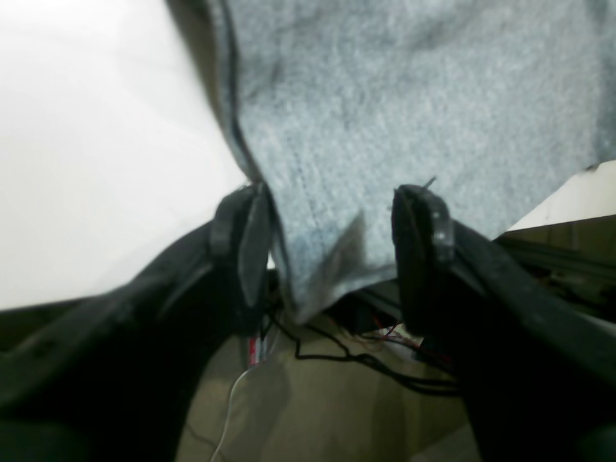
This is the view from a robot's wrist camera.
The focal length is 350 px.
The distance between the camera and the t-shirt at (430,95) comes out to 0.15 meters.
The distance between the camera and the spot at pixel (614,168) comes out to 0.25 meters.
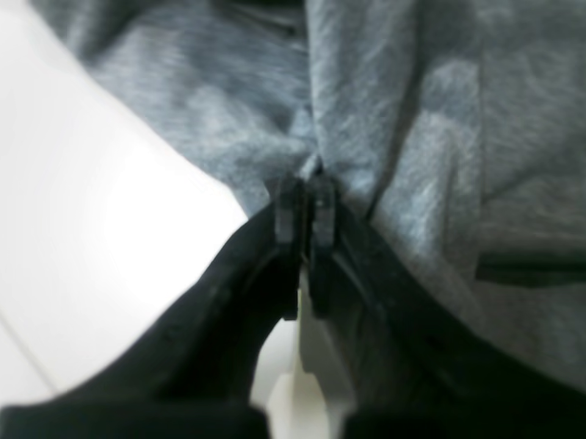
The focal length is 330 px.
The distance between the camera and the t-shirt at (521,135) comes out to 0.11 meters.
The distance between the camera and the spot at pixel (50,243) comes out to 0.13 meters.
